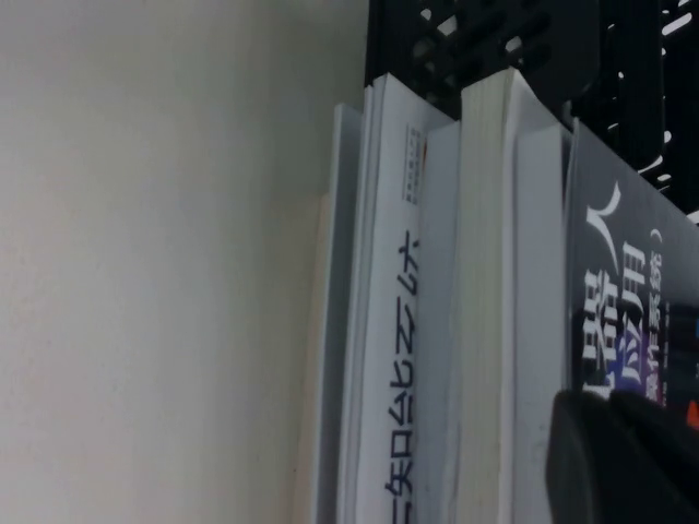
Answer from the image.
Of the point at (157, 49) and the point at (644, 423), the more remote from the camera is the point at (157, 49).
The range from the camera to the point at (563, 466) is 10.4 cm.
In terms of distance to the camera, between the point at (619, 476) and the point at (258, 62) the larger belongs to the point at (258, 62).
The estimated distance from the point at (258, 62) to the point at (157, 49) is 5.1 cm.
